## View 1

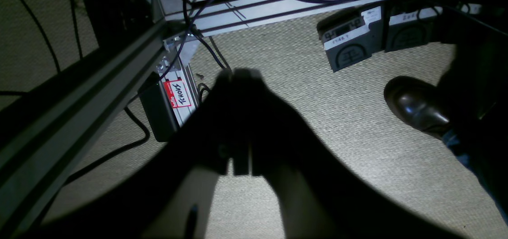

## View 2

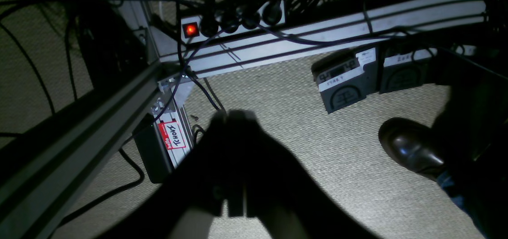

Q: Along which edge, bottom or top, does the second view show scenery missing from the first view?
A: Top
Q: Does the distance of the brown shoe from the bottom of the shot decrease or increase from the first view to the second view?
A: Decrease
